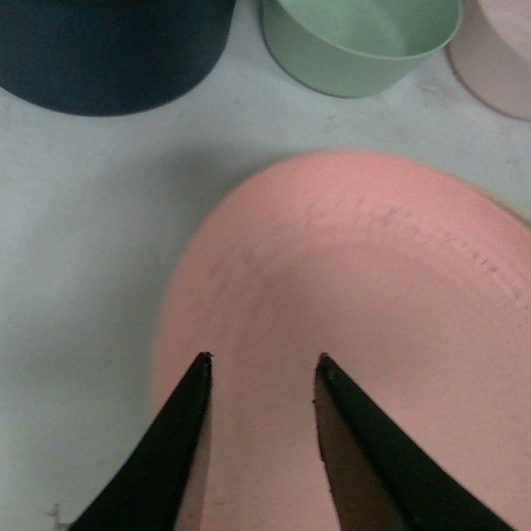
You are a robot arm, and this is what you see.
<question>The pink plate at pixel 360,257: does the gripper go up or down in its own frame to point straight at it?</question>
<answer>down</answer>
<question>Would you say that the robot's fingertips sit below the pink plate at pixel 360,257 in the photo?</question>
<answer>yes</answer>
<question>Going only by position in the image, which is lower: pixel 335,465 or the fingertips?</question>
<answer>pixel 335,465</answer>
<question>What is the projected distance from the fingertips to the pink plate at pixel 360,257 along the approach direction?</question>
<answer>12.7 cm</answer>
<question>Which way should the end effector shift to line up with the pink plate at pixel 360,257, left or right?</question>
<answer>right</answer>
